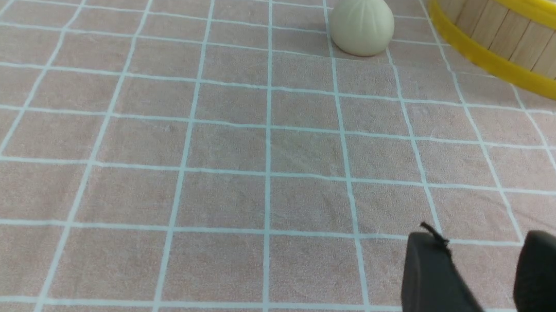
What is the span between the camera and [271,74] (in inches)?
13.44

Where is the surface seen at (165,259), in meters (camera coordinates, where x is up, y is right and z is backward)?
(-0.050, -0.054, -0.228)

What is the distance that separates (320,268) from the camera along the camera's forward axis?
23.5 cm

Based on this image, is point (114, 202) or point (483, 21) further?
point (483, 21)

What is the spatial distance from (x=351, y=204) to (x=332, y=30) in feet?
0.560

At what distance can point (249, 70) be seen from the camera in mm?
341

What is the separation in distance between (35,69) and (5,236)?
12.9 cm

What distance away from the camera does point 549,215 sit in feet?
0.914

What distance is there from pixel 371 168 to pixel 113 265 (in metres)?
0.157

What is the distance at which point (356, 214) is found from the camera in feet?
0.857

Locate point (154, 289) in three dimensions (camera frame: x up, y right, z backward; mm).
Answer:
(-61, -56, -217)

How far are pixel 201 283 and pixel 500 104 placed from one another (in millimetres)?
267

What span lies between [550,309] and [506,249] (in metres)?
0.174

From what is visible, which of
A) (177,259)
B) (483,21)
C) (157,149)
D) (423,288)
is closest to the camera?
(423,288)

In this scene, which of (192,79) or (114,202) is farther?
(192,79)

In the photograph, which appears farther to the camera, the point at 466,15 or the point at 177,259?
the point at 466,15

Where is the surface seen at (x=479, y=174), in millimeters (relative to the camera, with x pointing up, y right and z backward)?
(-12, 130, -296)

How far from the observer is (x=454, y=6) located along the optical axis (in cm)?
39.2

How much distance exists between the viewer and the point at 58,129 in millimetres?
277

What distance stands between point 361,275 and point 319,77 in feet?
0.543

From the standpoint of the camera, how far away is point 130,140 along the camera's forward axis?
0.915 ft

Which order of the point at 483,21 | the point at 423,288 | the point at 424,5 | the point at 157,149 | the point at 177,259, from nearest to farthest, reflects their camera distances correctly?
the point at 423,288, the point at 177,259, the point at 157,149, the point at 483,21, the point at 424,5

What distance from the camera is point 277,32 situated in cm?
38.3
